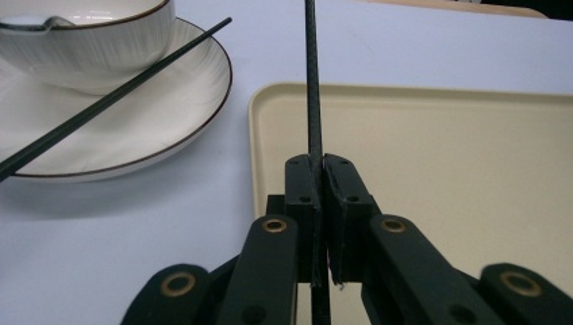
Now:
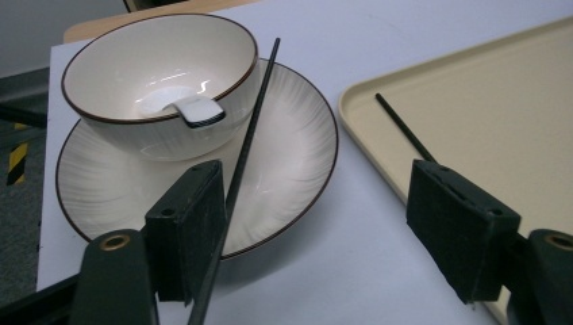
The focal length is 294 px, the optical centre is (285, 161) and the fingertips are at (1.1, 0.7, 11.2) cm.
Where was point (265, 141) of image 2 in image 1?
[167, 104]
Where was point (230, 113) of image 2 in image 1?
[102, 52]
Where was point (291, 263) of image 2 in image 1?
[110, 216]
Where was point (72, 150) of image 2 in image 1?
out of view
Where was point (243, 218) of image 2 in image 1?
[91, 159]
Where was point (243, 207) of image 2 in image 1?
[98, 150]
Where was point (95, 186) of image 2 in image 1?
out of view
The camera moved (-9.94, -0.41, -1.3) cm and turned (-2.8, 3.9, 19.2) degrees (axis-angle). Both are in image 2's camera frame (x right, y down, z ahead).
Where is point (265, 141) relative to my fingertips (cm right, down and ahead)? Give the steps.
In image 1: (167, 104)
Lens distortion: small
With the camera's turn undone = (167, 104) rotated by (2.8, -3.9, -19.2) degrees = (127, 134)
Parallax in x = 127 - 265 = -138 px
Pixels from centre = 127 - 285 = -158 px
Depth = (focal length × move right - pixels from centre × move ahead) / parallax = (294 × (-9.94) - (-158) × (-1.3)) / (-138) = (-2922.36 - 205.4) / (-138) = -3127.76 / (-138) = 22.7 cm
Right of the camera = (x - centre x) × depth / focal length = (265 - 285) × 22.7 / 294 = -1.5 cm
Down from the camera = (y - centre y) × depth / focal length = (141 - 161) × 22.7 / 294 = -1.5 cm
From the fingertips = (right, down, depth) - fingertips = (-1.5, -1.5, 22.7) - (1.1, 0.7, 11.2) = (-2.6, -2.2, 11.5) cm
Is that point where the fingertips would close? no
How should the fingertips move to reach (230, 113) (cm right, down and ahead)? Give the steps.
In image 1: (102, 52)
Lens distortion: small
With the camera's turn undone = (102, 52) rotated by (2.8, -3.9, -19.2) degrees = (40, 104)
Parallax in x = 40 - 230 = -190 px
Pixels from centre = 40 - 285 = -245 px
Depth = (focal length × move right - pixels from centre × move ahead) / parallax = (294 × (-9.94) - (-245) × (-1.3)) / (-190) = (-2922.36 - 318.5) / (-190) = -3240.86 / (-190) = 17.1 cm
Right of the camera = (x - centre x) × depth / focal length = (230 - 285) × 17.1 / 294 = -3.2 cm
Down from the camera = (y - centre y) × depth / focal length = (113 - 161) × 17.1 / 294 = -2.8 cm
From the fingertips = (right, down, depth) - fingertips = (-3.2, -2.8, 17.1) - (1.1, 0.7, 11.2) = (-4.3, -3.5, 5.9) cm
Is that point where the fingertips would close? no
